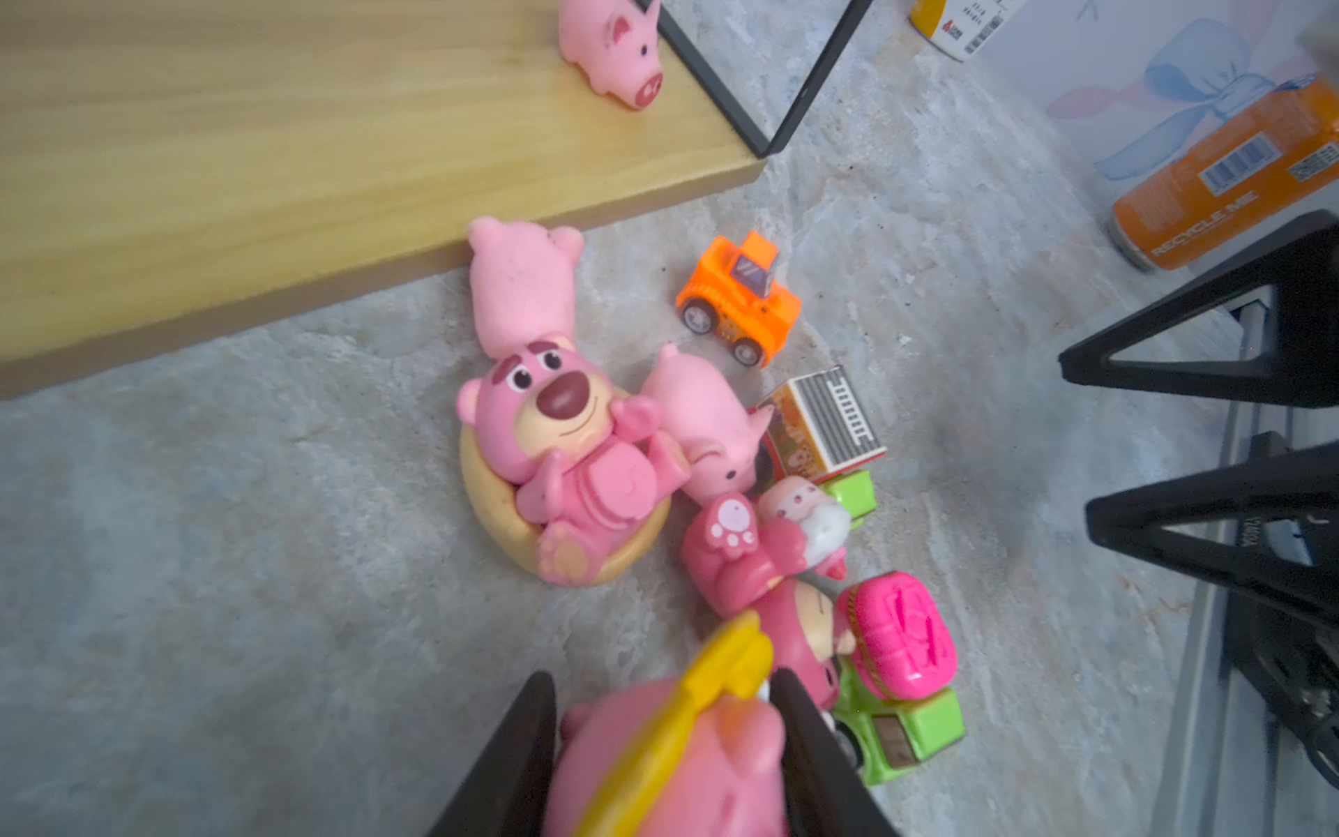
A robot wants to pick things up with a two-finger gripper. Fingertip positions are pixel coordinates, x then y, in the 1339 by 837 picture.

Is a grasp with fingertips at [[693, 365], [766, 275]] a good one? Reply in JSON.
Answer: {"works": true}

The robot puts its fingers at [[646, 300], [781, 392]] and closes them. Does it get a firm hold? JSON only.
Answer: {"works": false, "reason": "slips"}

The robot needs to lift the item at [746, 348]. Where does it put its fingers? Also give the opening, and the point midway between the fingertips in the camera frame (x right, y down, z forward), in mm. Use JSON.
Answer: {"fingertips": [[630, 281], [818, 336]], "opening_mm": 82, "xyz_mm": [28, -43, 182]}

